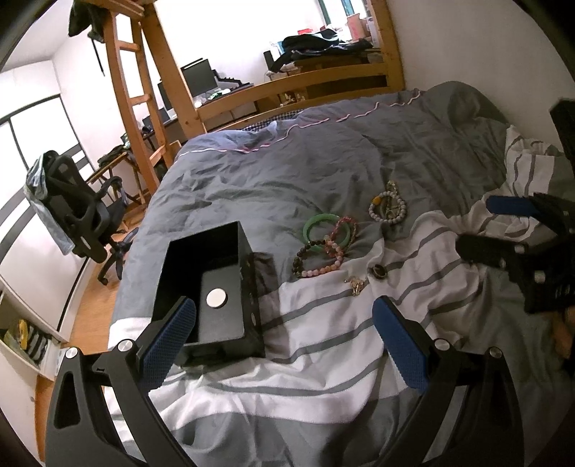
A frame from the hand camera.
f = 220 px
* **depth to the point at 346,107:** 27.0 in
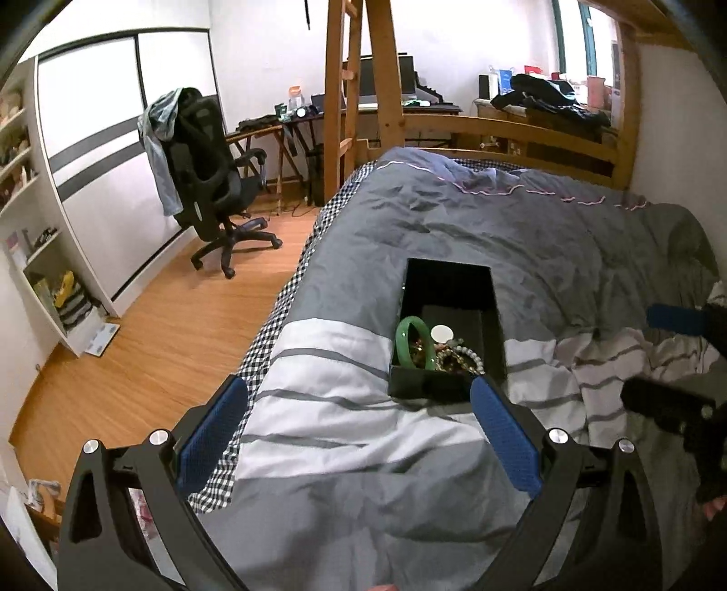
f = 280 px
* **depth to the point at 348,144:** 35.9 in
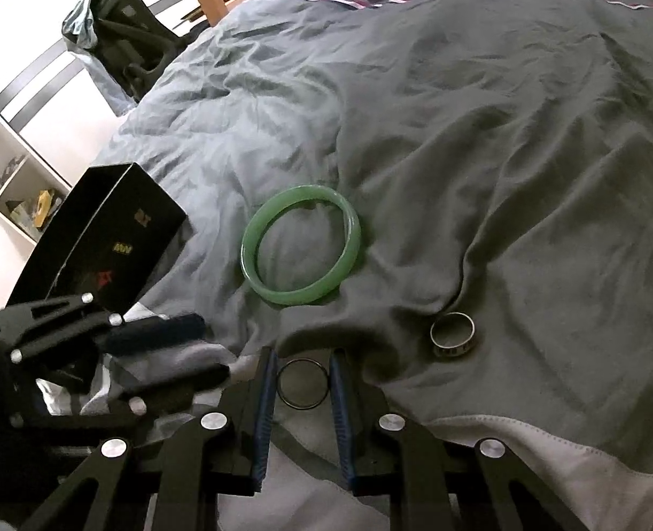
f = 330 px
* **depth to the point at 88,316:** 5.7 in
